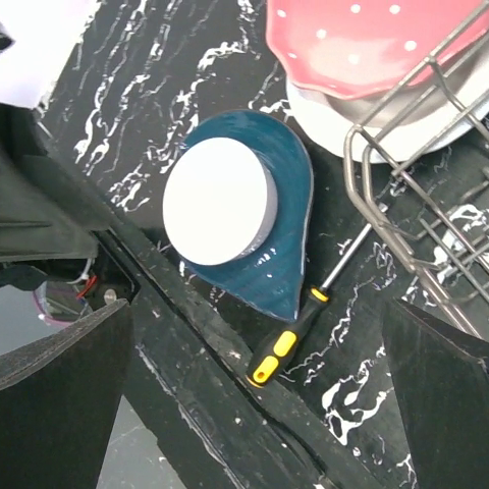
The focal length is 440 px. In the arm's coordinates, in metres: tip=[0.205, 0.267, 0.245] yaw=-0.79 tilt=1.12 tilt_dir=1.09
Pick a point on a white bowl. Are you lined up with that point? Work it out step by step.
White bowl: at (220, 203)
Spot straight below the gripper: (417, 311)
Gap right in the picture ≈ -0.143 m
Gap up in the picture ≈ 0.094 m
Picture right, in the arm's axes = (cos(yaw), sin(yaw)) = (cos(-0.79), sin(-0.79)) = (0.704, -0.710)
Picture up, in the arm's axes = (-sin(yaw), cos(yaw)) = (0.710, 0.704)
Move = gap right × picture right + gap up × picture up = -0.143 × (0.704, -0.710) + 0.094 × (0.710, 0.704) = (-0.034, 0.168) m
New position = tip + move = (0.205, 0.267) + (-0.034, 0.168) = (0.171, 0.435) m
Distance to move = √((-0.034)² + 0.168²) = 0.171 m
Lined up (within 0.02 m)? 0.171 ≥ 0.02, so no
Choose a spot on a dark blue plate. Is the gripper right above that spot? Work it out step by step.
Dark blue plate: at (262, 277)
Spot straight below the gripper: (417, 311)
Gap right in the picture ≈ -0.128 m
Gap up in the picture ≈ 0.033 m
Picture right, in the arm's axes = (cos(yaw), sin(yaw)) = (cos(-0.79), sin(-0.79)) = (0.704, -0.710)
Picture up, in the arm's axes = (-sin(yaw), cos(yaw)) = (0.710, 0.704)
Move = gap right × picture right + gap up × picture up = -0.128 × (0.704, -0.710) + 0.033 × (0.710, 0.704) = (-0.067, 0.114) m
New position = tip + move = (0.205, 0.267) + (-0.067, 0.114) = (0.138, 0.381) m
Distance to move = √((-0.067)² + 0.114²) = 0.132 m
Lined up (within 0.02 m)? 0.132 ≥ 0.02, so no
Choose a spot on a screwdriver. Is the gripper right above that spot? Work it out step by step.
Screwdriver: at (274, 354)
Spot straight below the gripper: (417, 311)
Gap right in the picture ≈ -0.114 m
Gap up in the picture ≈ -0.034 m
Picture right, in the arm's axes = (cos(yaw), sin(yaw)) = (cos(-0.79), sin(-0.79)) = (0.704, -0.710)
Picture up, in the arm's axes = (-sin(yaw), cos(yaw)) = (0.710, 0.704)
Move = gap right × picture right + gap up × picture up = -0.114 × (0.704, -0.710) + (-0.034) × (0.710, 0.704) = (-0.104, 0.057) m
New position = tip + move = (0.205, 0.267) + (-0.104, 0.057) = (0.101, 0.324) m
Distance to move = √((-0.104)² + 0.057²) = 0.119 m
Lined up (within 0.02 m)? 0.119 ≥ 0.02, so no
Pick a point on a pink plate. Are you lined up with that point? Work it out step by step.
Pink plate: at (348, 45)
Spot straight below the gripper: (417, 311)
Gap right in the picture ≈ -0.026 m
Gap up in the picture ≈ 0.206 m
Picture right, in the arm's axes = (cos(yaw), sin(yaw)) = (cos(-0.79), sin(-0.79)) = (0.704, -0.710)
Picture up, in the arm's axes = (-sin(yaw), cos(yaw)) = (0.710, 0.704)
Move = gap right × picture right + gap up × picture up = -0.026 × (0.704, -0.710) + 0.206 × (0.710, 0.704) = (0.128, 0.163) m
New position = tip + move = (0.205, 0.267) + (0.128, 0.163) = (0.333, 0.430) m
Distance to move = √(0.128² + 0.163²) = 0.207 m
Lined up (within 0.02 m)? 0.207 ≥ 0.02, so no
